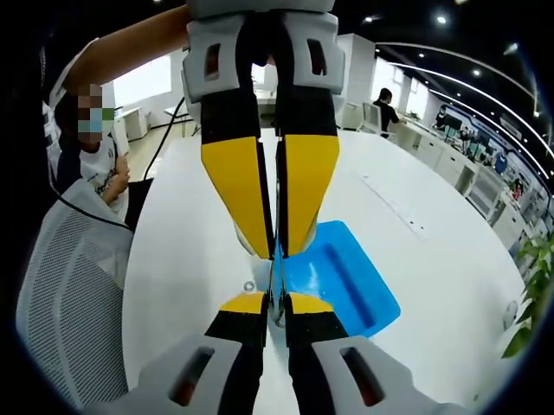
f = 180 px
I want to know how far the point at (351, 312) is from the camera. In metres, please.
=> 0.205 metres.
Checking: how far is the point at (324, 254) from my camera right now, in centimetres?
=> 27.9 centimetres.
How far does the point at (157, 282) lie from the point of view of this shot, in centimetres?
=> 21.4 centimetres.
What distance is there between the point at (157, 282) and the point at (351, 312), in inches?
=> 11.0 inches.
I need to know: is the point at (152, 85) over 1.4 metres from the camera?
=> Yes.
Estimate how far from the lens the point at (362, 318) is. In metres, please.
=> 0.197 metres.
